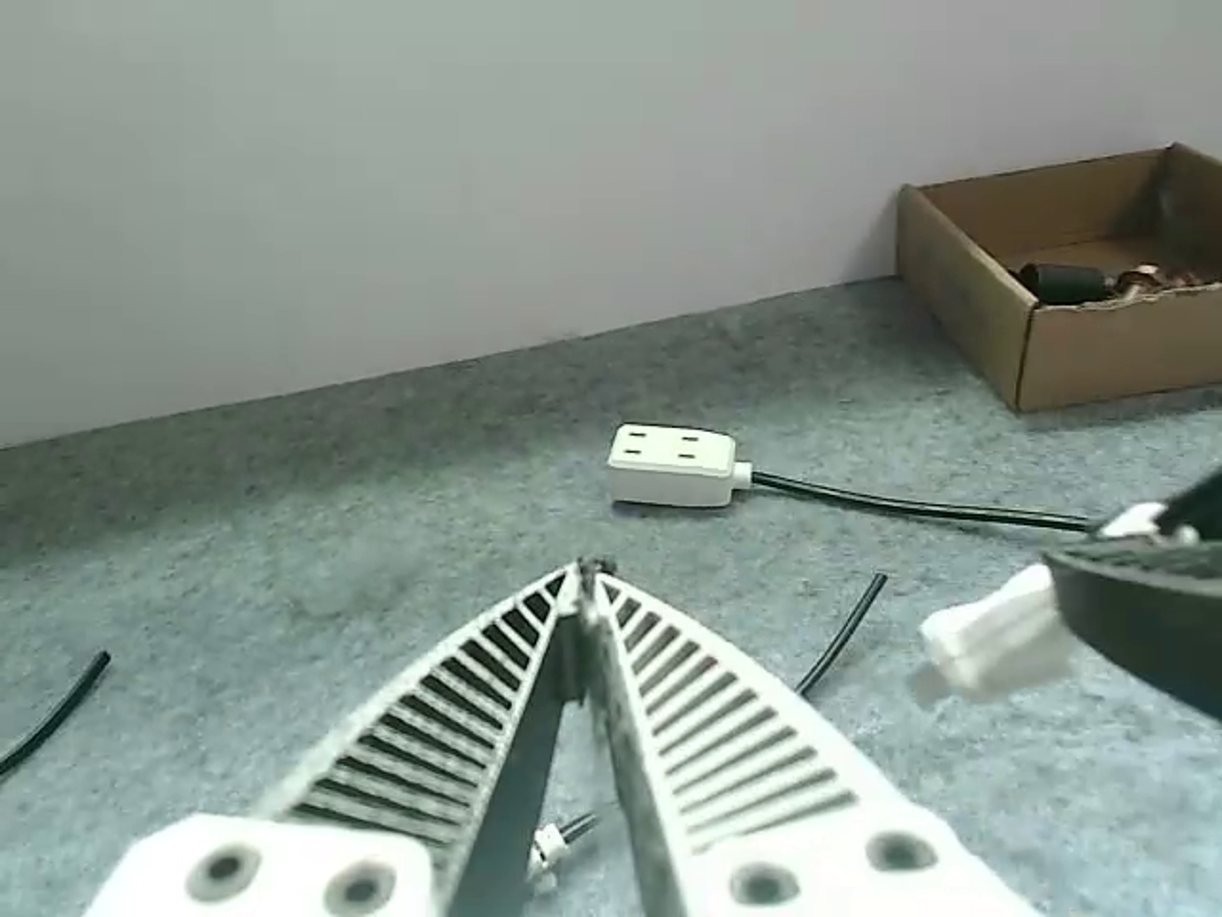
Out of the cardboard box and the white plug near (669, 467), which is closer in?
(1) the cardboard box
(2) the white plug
2

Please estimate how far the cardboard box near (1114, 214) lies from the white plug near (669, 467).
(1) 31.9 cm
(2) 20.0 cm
1

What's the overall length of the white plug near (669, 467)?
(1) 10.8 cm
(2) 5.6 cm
2

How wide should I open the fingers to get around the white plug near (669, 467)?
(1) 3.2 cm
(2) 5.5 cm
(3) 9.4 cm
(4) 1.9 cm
1

